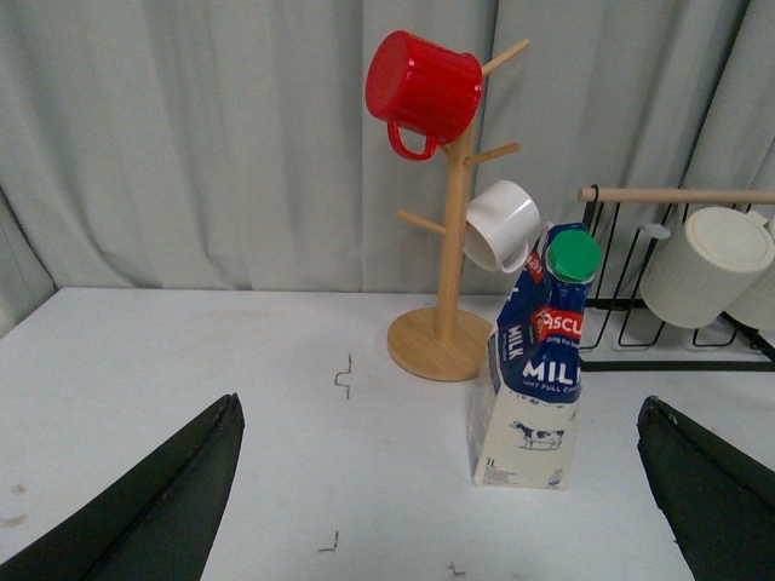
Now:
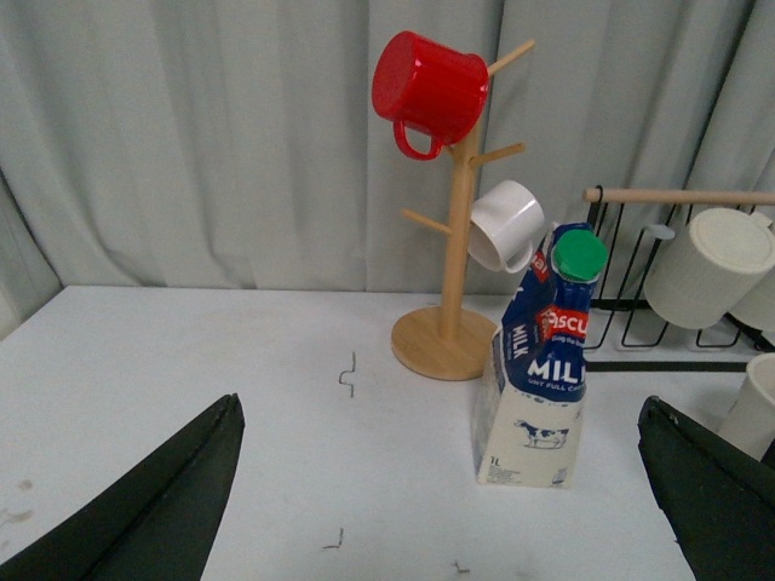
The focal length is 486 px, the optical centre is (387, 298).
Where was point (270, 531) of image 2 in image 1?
[265, 535]
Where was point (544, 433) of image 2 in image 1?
[539, 435]
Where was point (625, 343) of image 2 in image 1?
[621, 342]
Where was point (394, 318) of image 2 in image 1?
[390, 319]
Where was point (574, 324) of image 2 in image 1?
[569, 325]
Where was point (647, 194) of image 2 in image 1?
[642, 193]
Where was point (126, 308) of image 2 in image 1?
[121, 309]
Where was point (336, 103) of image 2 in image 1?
[330, 103]
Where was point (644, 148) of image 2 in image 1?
[640, 147]
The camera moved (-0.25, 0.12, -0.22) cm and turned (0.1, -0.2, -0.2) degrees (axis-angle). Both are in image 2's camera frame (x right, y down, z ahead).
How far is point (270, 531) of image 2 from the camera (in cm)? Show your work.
Match in image 1: (265, 535)
Lens distortion: small
Corrected for the turn = (265, 535) rotated by (-0.1, 0.2, 0.2) degrees = (266, 535)
Disparity in x = 266 - 270 = -4 px, too small to triangulate
Estimated depth: about 35.0 cm
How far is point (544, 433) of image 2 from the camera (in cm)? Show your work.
Match in image 1: (539, 435)
Lens distortion: small
Corrected for the turn = (539, 435) rotated by (-0.1, 0.2, 0.2) degrees = (540, 437)
Disparity in x = 540 - 544 = -4 px, too small to triangulate
Estimated depth: about 33.6 cm
